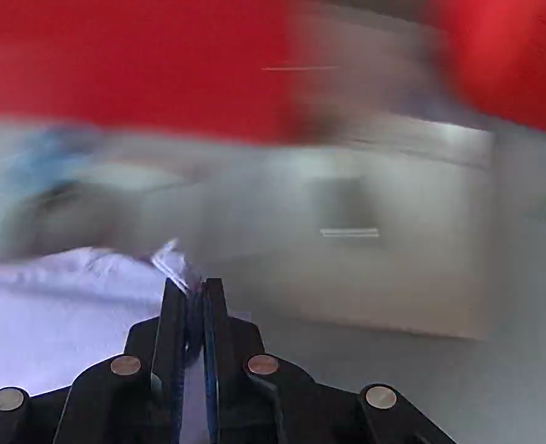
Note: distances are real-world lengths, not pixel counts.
What is the direct line distance between the spot at pixel [210, 126] and the spot at pixel [230, 382]?
21.6 cm.

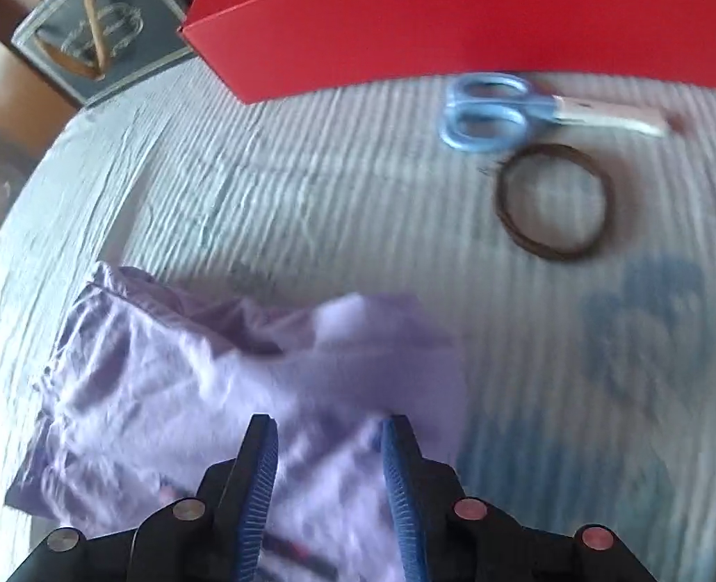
What is the direct line distance between the spot at pixel [448, 569] and the spot at pixel [331, 189]?
19.5 cm.

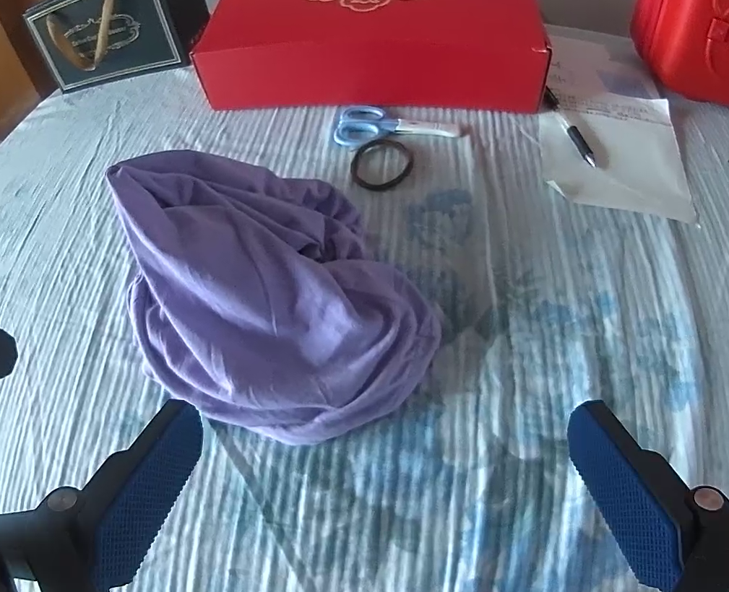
What is the direct line distance between the spot at pixel [615, 8] and the spot at pixel [155, 249]?
87.0 cm.

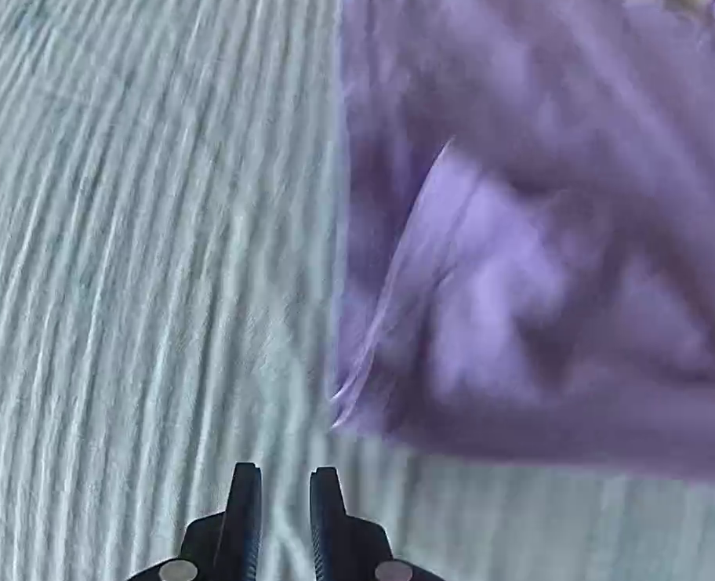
What is the direct line distance between the spot at pixel [298, 275] and the spot at pixel [19, 253]?
9.7 cm.

